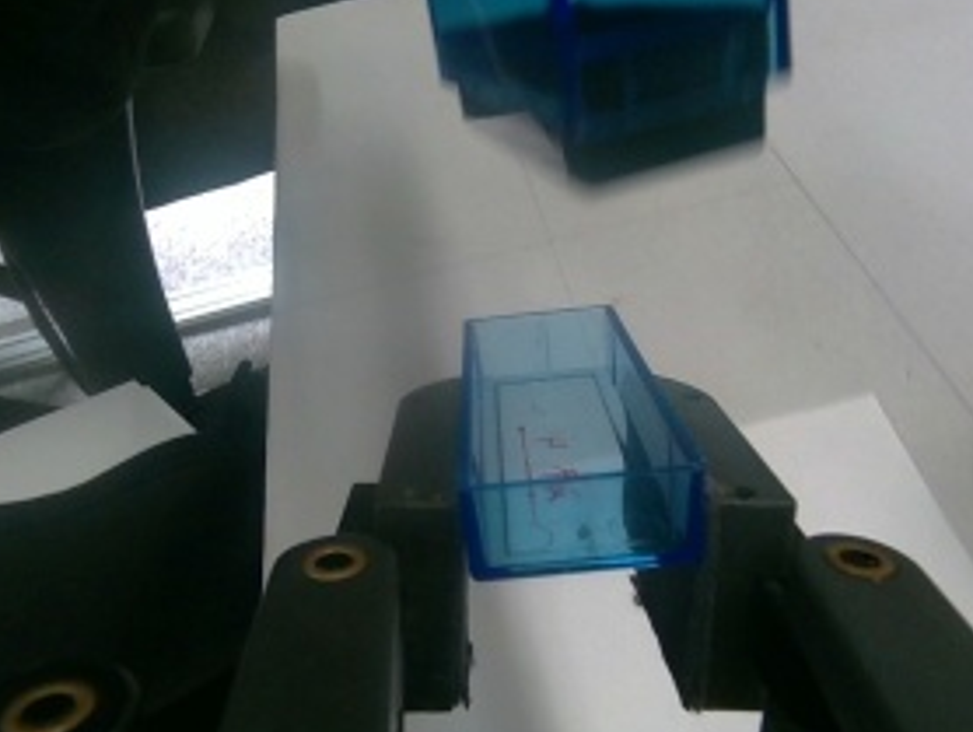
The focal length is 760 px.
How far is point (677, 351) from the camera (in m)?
0.235
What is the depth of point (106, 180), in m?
0.377
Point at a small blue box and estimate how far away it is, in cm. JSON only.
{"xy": [540, 376], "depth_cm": 13.1}
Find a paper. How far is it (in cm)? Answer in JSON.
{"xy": [47, 457], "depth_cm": 28.0}
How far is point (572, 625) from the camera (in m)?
0.187
